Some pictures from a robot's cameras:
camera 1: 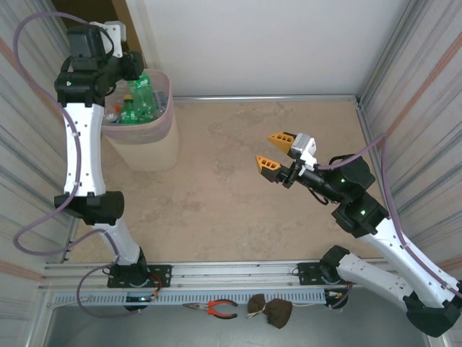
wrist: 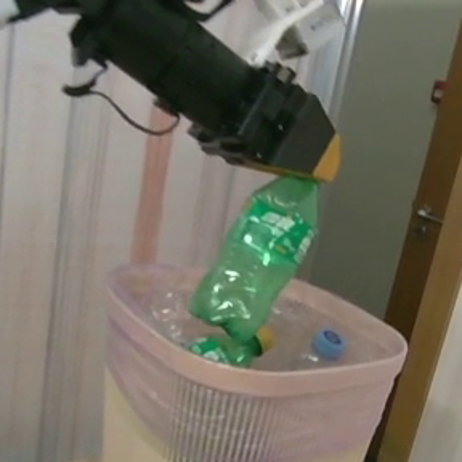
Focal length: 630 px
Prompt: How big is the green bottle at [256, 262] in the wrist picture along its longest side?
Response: Roughly 12.9 cm.

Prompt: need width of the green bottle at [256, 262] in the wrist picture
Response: Roughly 6.1 cm.

